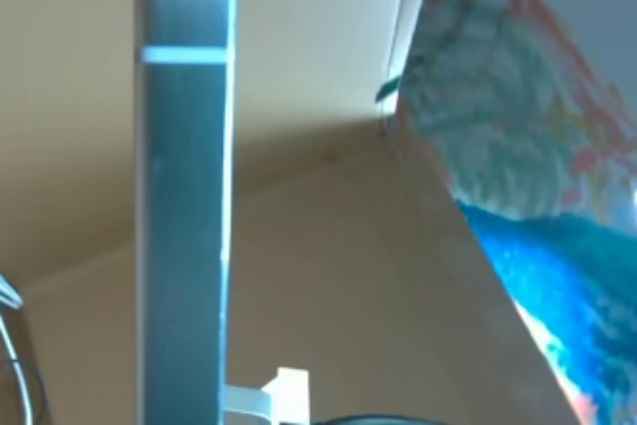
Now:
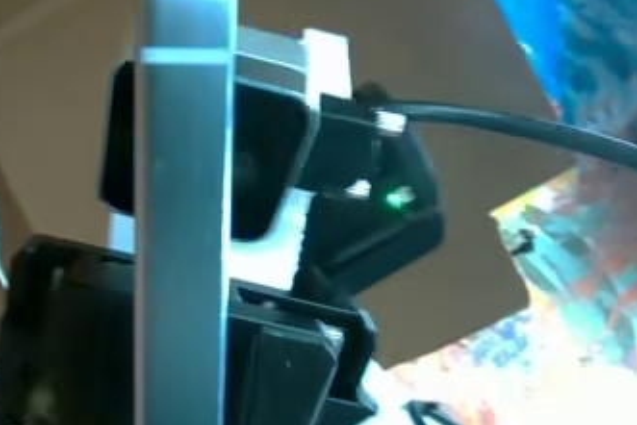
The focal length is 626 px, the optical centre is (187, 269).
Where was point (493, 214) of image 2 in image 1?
out of view
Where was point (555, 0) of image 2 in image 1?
[580, 301]
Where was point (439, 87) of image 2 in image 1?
[464, 377]
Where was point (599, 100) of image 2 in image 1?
[634, 402]
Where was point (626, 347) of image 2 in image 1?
out of view
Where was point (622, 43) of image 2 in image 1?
out of view
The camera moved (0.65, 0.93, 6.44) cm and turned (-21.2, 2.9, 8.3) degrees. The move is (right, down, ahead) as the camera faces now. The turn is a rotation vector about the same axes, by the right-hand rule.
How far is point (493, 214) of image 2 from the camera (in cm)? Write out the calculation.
In image 1: out of view, so can't triangulate
Depth by eye ≈ 89.5 cm
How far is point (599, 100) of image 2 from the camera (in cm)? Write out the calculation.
In image 1: (634, 402)
Lens distortion: too large to triangulate
Depth by eye ≈ 214.7 cm
